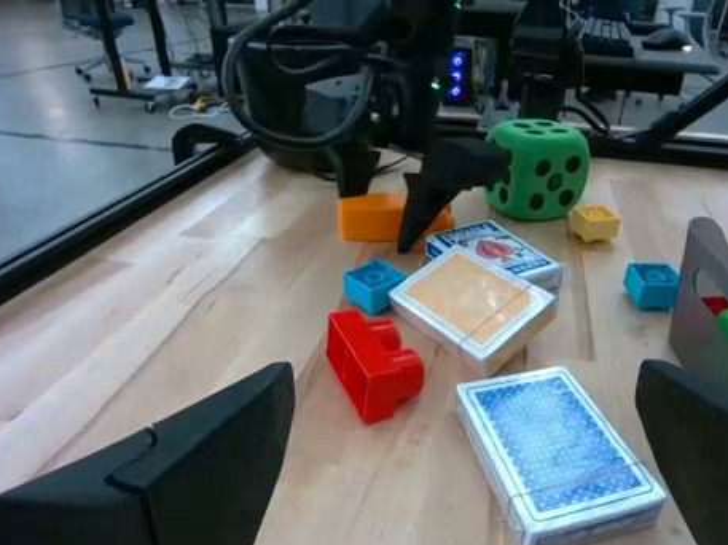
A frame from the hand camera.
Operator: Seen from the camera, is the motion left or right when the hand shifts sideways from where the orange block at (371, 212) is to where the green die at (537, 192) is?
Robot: Right.
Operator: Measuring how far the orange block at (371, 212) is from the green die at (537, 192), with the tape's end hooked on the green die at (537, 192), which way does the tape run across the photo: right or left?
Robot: Left.
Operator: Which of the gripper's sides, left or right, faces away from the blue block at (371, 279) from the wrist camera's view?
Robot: Right.
